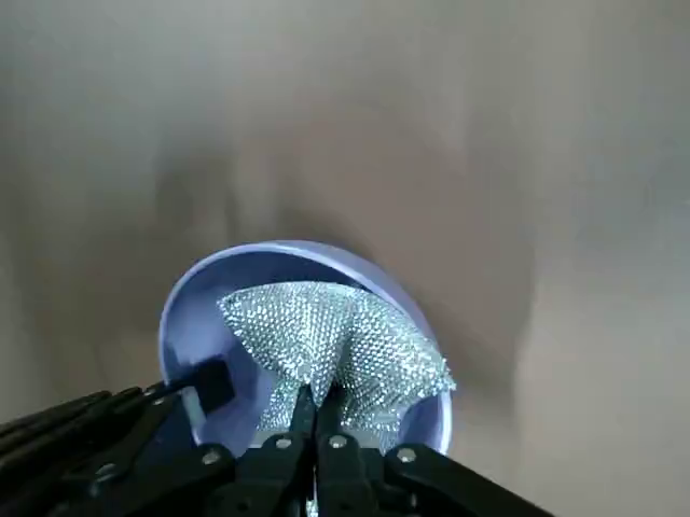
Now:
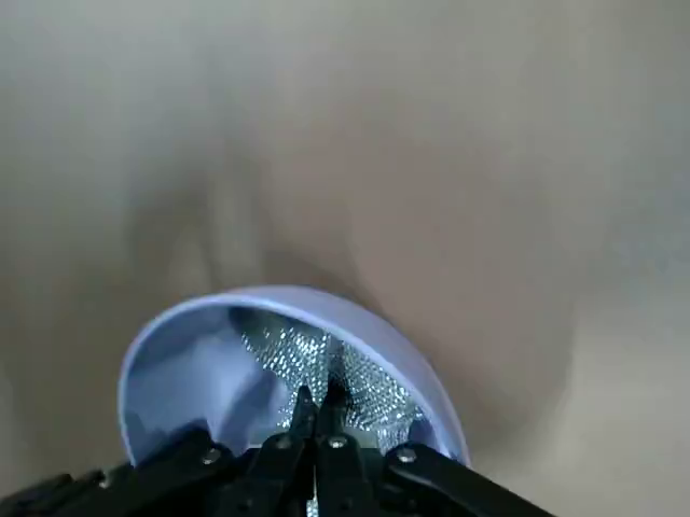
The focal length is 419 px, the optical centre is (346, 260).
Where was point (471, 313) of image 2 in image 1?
[450, 270]
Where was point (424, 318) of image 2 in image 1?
[412, 273]
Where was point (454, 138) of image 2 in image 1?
[445, 125]
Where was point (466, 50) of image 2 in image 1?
[458, 54]
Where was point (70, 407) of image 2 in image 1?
[91, 348]
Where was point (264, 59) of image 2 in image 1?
[291, 49]
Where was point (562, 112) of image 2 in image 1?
[530, 110]
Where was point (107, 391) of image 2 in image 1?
[127, 334]
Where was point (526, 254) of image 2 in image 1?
[497, 223]
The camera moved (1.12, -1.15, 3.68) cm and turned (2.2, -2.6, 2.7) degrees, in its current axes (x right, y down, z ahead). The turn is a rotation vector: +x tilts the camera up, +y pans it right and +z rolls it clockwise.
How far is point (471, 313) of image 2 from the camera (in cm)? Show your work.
Match in image 1: (450, 270)
Lens distortion: small
Without the rotation = (450, 270) rotated by (-2.2, 2.6, -2.7) degrees = (471, 281)
Shift in y = 281 - 313 = -32 px
Pixels from centre = 281 - 260 = 21 px
Depth = (focal length * move down - pixels from centre * move ahead) / shift = (419 * (-1.15) - 21 * 3.68) / (-32) = (-481.85 - 77.28) / (-32) = -559.13 / (-32) = 17.5 cm
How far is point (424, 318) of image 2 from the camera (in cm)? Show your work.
Match in image 1: (412, 273)
Lens distortion: small
Without the rotation = (412, 273) rotated by (-2.2, 2.6, -2.7) degrees = (433, 286)
Shift in y = 286 - 318 = -32 px
Pixels from centre = 286 - 260 = 26 px
Depth = (focal length * move down - pixels from centre * move ahead) / shift = (419 * (-1.15) - 26 * 3.68) / (-32) = (-481.85 - 95.68) / (-32) = -577.53 / (-32) = 18.0 cm
